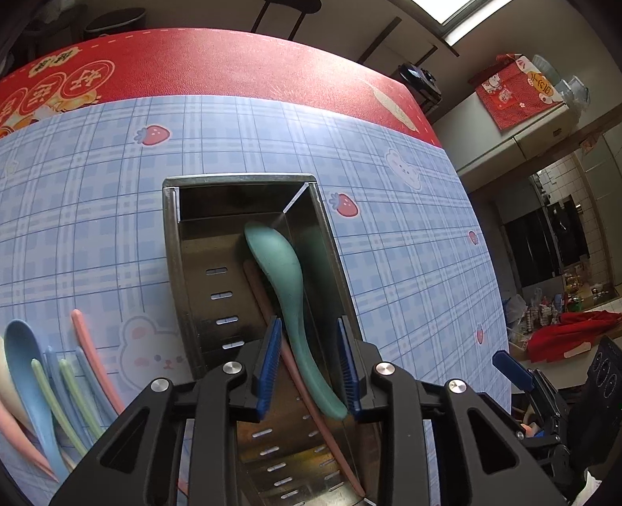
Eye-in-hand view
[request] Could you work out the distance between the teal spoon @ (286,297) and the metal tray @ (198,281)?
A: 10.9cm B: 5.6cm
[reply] B: 5.6cm
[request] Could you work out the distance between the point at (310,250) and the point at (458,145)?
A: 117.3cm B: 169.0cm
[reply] B: 169.0cm
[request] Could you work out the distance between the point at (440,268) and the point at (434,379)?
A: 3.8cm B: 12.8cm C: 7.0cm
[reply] B: 12.8cm
